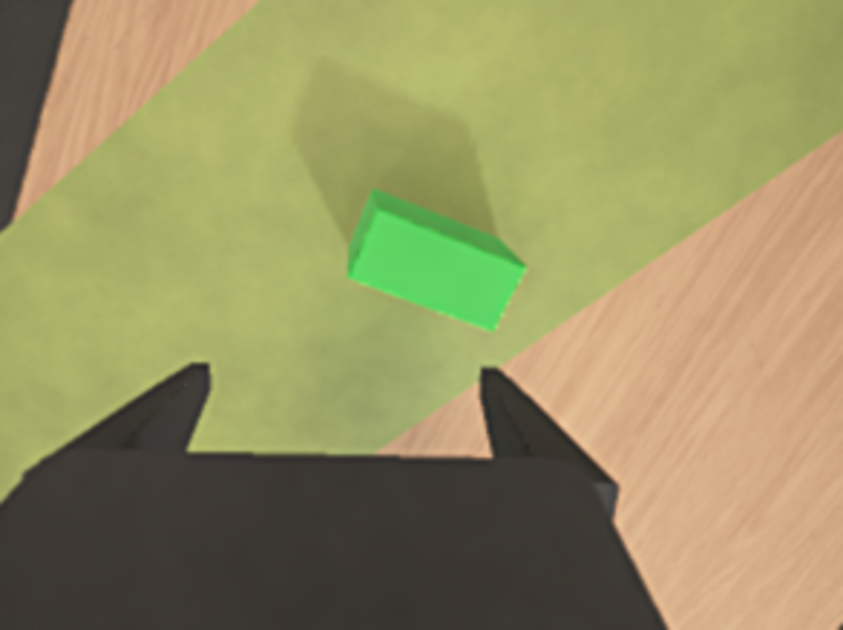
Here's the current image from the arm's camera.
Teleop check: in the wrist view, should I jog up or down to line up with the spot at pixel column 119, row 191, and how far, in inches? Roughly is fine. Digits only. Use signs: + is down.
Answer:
-1
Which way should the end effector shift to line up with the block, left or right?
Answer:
right
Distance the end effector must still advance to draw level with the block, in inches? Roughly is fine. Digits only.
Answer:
3
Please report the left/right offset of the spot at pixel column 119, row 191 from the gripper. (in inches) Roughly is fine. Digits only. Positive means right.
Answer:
-4
